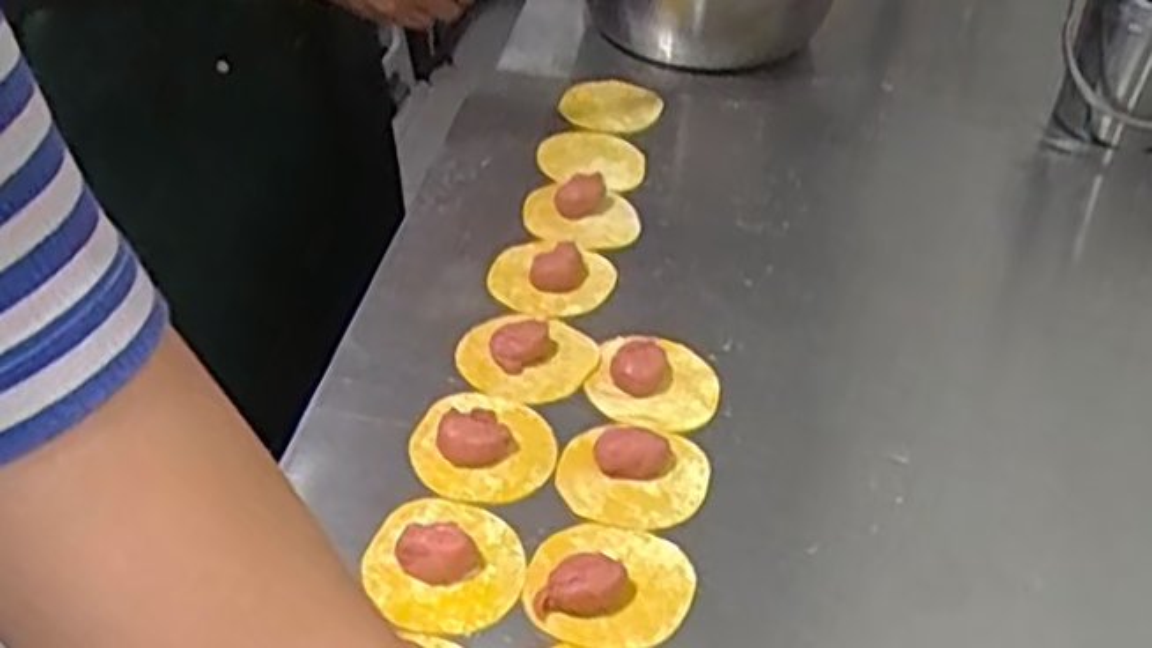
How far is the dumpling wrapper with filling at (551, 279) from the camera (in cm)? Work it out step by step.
Edges: (488, 269), (614, 288)
Actual size ≈ 8.9 cm
Size in pixels = √((614 - 488)² + (288 - 269)²) = 127 px
Focal length ≈ 1150 px
Distance from the camera = focal length · actual size / size in pixels = 1150 · 8.9 / 127 = 80.6 cm
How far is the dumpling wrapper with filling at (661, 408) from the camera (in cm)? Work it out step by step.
Edges: (586, 379), (718, 408)
Actual size ≈ 8.4 cm
Size in pixels = √((718 - 586)² + (408 - 379)²) = 135 px
Distance from the camera = focal length · actual size / size in pixels = 1150 · 8.4 / 135 = 71.6 cm
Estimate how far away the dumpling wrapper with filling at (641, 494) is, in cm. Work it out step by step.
Edges: (553, 477), (711, 477)
Actual size ≈ 8.9 cm
Size in pixels = 711 - 553 = 158 px
Distance from the camera = focal length · actual size / size in pixels = 1150 · 8.9 / 158 = 64.8 cm
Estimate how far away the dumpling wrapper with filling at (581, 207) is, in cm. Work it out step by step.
Edges: (522, 203), (642, 228)
Actual size ≈ 9.1 cm
Size in pixels = √((642 - 522)² + (228 - 203)²) = 123 px
Distance from the camera = focal length · actual size / size in pixels = 1150 · 9.1 / 123 = 85.1 cm
